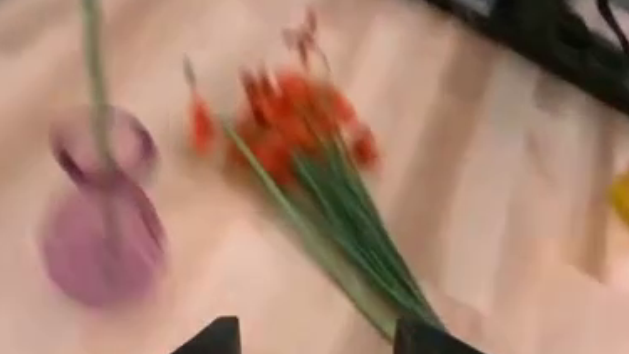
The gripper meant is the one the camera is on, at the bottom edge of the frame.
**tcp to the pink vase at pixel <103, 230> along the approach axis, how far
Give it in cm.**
12.6 cm.

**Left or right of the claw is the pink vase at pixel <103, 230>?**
Left.

